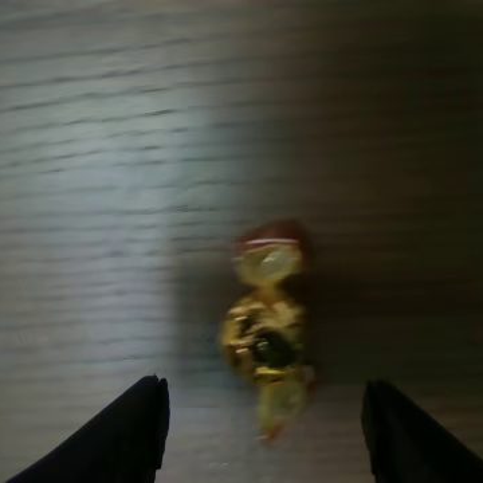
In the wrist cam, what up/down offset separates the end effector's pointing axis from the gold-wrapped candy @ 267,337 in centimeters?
up by 0.6cm
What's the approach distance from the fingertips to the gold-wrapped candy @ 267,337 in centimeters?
0.8cm
